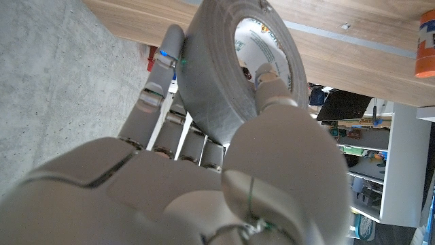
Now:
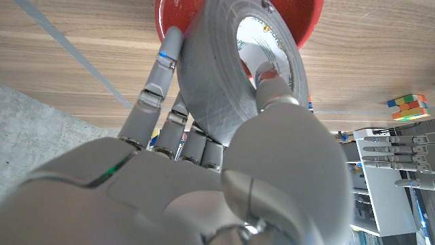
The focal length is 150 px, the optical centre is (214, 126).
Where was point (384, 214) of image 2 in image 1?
[392, 205]
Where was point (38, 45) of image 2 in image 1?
out of view
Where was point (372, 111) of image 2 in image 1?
out of view
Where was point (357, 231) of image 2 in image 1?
[354, 213]
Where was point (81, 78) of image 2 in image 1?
out of view
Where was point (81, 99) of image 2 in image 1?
out of view
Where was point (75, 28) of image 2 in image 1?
out of view
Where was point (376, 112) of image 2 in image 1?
out of view
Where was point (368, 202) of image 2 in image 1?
[378, 191]
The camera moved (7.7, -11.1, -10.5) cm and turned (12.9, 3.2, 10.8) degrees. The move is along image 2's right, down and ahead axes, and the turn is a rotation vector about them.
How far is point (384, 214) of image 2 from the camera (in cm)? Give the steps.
In image 1: (392, 205)
Lens distortion: small, but non-square pixels can throw off triangulation
Estimated depth: about 147.7 cm
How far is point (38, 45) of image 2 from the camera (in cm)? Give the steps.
In image 1: out of view, so can't triangulate
Estimated depth: about 23.8 cm
